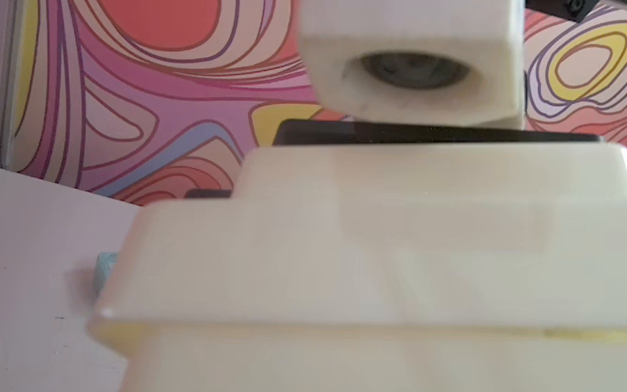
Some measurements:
Is the point at (37, 138) nearer than 200 centimetres to the camera or not? Reply YES or NO.
Answer:
YES
Checking: how far is the point at (38, 77) from my camera right now? No need to be exact. Don't use digits.
Answer:
Sixty-six centimetres
what depth is the point at (569, 44) at
No need to be exact. Don't use digits.
Answer:
Fifty-seven centimetres
Depth estimate for the point at (98, 72), please. No need to be exact. Don't use digits.
Answer:
Sixty-five centimetres
What's the z-distance of the point at (122, 84) from the camera? No need to be exact. Don't use digits.
Answer:
Sixty-five centimetres
How much distance separates the camera from the point at (571, 115)? No need to be exact. Don't use digits.
Answer:
Sixty-one centimetres
